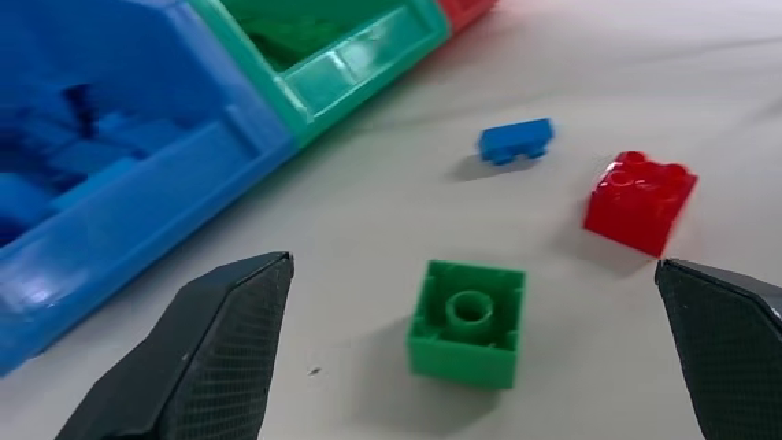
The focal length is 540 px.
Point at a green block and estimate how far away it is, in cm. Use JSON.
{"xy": [463, 335], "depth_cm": 16.3}
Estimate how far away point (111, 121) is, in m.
0.250
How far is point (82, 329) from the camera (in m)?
0.187
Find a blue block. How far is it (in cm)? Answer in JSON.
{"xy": [525, 139], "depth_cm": 24.2}
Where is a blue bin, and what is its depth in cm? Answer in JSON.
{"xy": [134, 129], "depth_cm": 24.3}
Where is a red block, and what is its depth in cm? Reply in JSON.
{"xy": [640, 196], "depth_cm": 20.1}
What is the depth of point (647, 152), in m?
0.241
